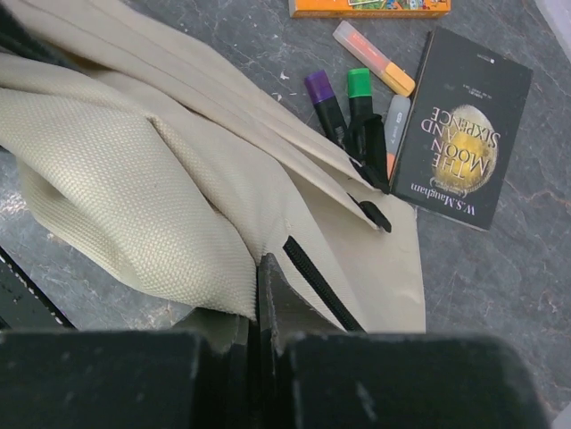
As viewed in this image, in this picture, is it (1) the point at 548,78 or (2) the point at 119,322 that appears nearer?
(2) the point at 119,322

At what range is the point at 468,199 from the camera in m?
0.496

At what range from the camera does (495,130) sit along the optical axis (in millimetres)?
504

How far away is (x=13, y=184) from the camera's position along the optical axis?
1.217 ft

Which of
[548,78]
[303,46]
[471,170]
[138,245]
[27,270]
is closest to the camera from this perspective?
[138,245]

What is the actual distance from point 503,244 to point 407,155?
0.637 ft

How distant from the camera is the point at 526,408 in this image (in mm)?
32

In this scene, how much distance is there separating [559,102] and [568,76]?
39 mm

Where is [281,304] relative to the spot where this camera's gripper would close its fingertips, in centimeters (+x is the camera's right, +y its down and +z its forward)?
(1.0, 0.4, -5.6)

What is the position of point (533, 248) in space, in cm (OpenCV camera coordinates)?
(34.0, 4.7, 54.8)

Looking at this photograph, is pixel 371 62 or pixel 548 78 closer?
pixel 371 62

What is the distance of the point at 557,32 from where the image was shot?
1.799 ft

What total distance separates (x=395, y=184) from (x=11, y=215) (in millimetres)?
422

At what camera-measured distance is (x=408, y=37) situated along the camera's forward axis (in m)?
0.486

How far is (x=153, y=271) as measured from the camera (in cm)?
9.1

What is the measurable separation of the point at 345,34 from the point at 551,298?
45.8 cm

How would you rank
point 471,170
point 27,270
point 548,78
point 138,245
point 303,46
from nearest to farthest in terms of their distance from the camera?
point 138,245 → point 27,270 → point 303,46 → point 471,170 → point 548,78

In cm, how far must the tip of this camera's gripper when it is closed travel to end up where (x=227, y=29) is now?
35.9

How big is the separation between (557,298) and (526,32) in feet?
1.204

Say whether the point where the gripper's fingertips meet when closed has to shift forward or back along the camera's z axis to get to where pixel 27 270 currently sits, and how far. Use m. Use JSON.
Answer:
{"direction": "forward", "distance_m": 0.228}

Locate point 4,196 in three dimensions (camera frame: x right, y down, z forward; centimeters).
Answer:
(-28.4, -1.8, 36.9)

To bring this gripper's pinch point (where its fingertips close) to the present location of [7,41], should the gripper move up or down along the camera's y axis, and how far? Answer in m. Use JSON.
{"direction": "up", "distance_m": 0.077}

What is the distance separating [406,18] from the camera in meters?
0.484

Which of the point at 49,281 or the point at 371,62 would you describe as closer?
the point at 49,281

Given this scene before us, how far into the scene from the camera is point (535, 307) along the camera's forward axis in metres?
0.552

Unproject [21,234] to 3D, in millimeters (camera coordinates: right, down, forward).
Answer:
(-269, 21, 375)

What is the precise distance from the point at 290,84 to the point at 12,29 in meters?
0.346
